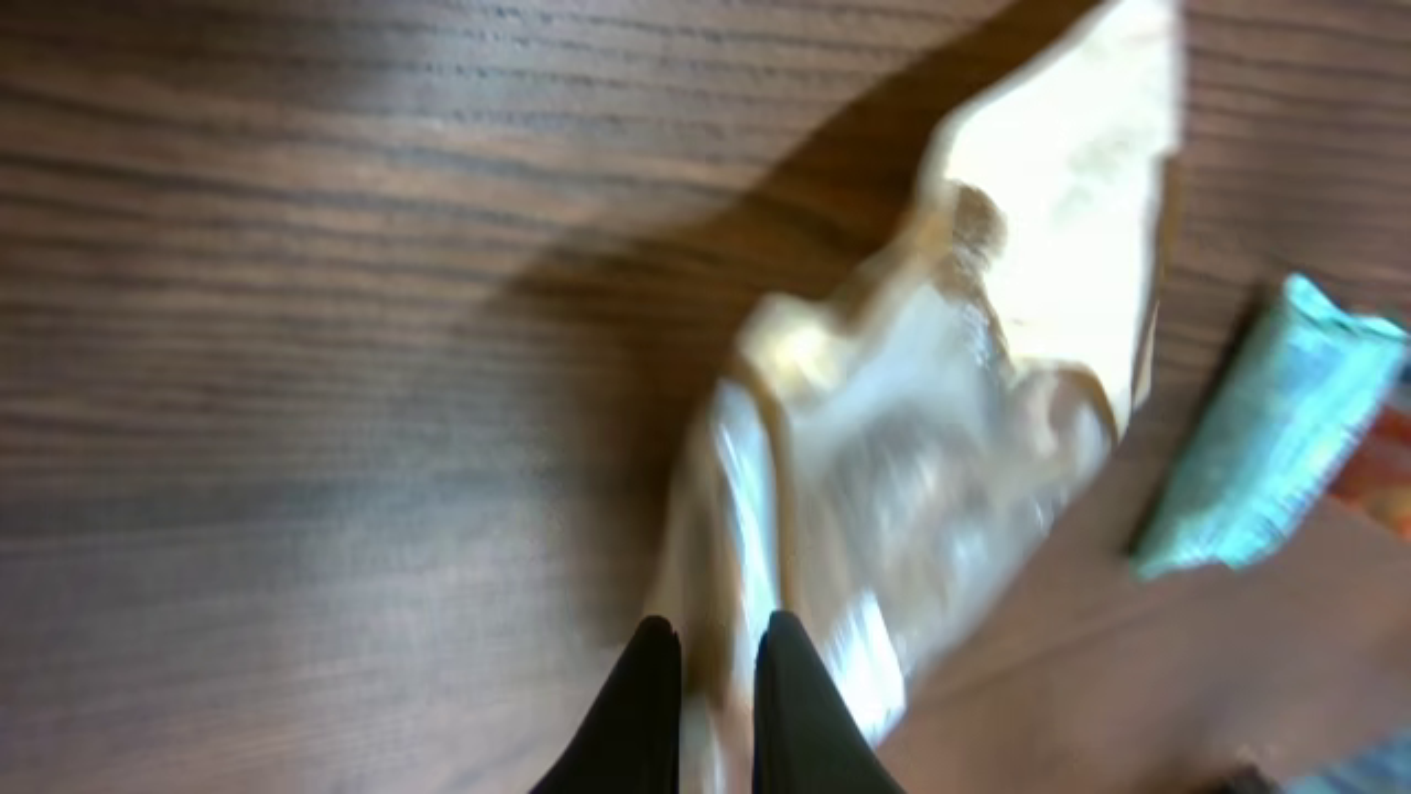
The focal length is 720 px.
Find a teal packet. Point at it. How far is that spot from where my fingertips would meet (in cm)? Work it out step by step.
Where the fingertips would meet: pixel (700, 652), depth ≈ 9.5 cm
Teal packet: pixel (1319, 356), depth ≈ 25.6 cm
Forward = object depth − fingertip depth = 25.6 − 9.5 = 16.1 cm
Right of the fingertips ≈ 22.2 cm
Down from the fingertips ≈ -4.9 cm
Distance = √(forward² + right² + down²) = √(16.1² + 22.2² + (-4.9)²) = 27.9 cm
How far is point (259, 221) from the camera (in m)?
0.123
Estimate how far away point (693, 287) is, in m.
0.165
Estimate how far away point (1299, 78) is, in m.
0.222
